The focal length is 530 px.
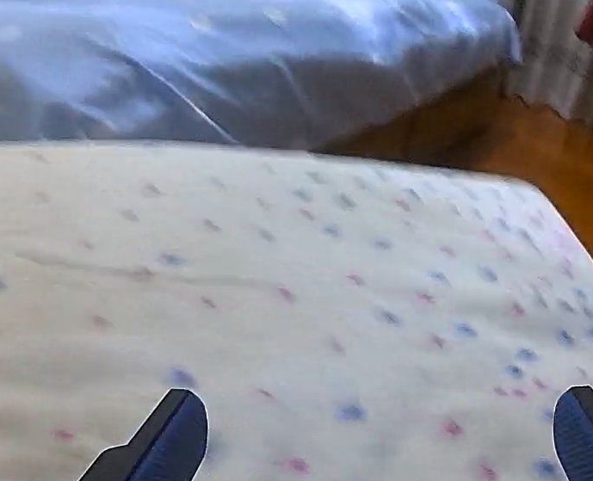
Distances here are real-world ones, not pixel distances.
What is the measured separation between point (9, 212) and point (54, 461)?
0.212m

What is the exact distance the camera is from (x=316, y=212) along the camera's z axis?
14.91 inches

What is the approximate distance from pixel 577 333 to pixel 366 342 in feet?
0.439

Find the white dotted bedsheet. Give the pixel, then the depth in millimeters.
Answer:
[229,307], 290 millimeters

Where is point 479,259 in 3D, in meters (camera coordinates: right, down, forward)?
(0.124, 0.013, 0.346)

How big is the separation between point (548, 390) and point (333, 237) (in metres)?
0.171

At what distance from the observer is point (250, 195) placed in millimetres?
392

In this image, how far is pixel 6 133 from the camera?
49.4 cm

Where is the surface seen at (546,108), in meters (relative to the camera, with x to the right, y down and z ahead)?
(1.245, -0.682, 2.429)

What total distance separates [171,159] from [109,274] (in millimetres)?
155

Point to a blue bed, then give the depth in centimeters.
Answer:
(178,49), 63.2 centimeters

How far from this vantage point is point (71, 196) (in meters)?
0.370

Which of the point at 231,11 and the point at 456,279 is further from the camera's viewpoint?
the point at 231,11

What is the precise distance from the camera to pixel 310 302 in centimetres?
29.9

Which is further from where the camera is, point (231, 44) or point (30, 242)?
point (231, 44)

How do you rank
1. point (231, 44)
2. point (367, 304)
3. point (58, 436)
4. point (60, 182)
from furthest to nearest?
point (231, 44), point (60, 182), point (367, 304), point (58, 436)

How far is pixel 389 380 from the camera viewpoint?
254 millimetres

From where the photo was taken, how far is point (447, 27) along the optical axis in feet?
4.121

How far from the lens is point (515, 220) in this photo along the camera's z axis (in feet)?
1.309
